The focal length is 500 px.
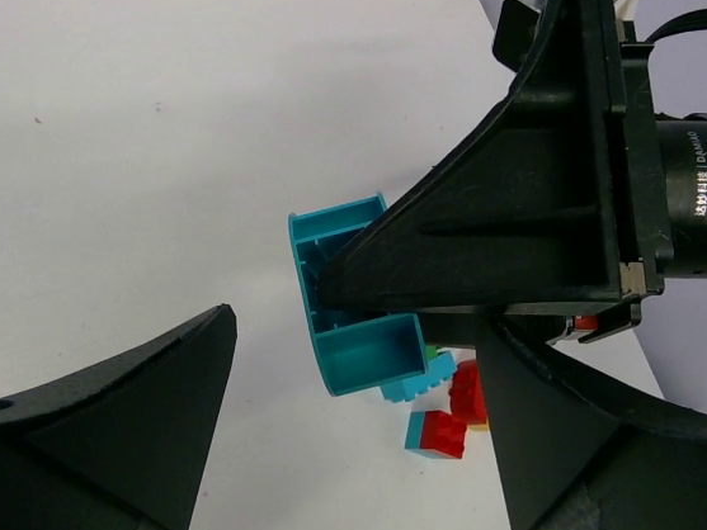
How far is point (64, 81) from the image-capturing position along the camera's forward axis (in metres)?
0.35

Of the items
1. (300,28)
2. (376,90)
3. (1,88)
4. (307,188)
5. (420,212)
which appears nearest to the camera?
(420,212)

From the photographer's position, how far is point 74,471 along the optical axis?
0.07 m

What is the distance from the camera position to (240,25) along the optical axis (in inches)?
17.71

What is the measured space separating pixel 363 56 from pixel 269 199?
0.22m

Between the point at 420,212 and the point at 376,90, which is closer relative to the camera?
the point at 420,212

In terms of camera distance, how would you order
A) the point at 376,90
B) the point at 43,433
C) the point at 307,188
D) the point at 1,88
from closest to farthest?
the point at 43,433, the point at 1,88, the point at 307,188, the point at 376,90

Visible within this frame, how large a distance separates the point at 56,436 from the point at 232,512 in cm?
30.0

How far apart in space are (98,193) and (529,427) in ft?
1.09

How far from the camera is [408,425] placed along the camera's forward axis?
0.43m

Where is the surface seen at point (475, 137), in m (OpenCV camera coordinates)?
(0.035, -0.037, 0.141)

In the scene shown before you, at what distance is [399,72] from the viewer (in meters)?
0.56

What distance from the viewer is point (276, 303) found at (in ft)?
1.29

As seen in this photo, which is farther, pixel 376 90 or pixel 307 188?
pixel 376 90

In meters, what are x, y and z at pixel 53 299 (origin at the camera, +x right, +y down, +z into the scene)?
(-0.184, 0.021, 0.310)

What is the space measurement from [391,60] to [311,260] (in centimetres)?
47.5

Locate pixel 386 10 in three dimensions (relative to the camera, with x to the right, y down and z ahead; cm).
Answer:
(3.9, -30.1, 57.8)

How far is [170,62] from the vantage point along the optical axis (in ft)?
1.31

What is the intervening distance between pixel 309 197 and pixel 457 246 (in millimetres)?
316

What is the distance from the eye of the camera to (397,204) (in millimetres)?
141

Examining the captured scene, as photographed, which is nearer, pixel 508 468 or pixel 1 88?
pixel 508 468

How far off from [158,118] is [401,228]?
309mm

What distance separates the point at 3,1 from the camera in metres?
0.34
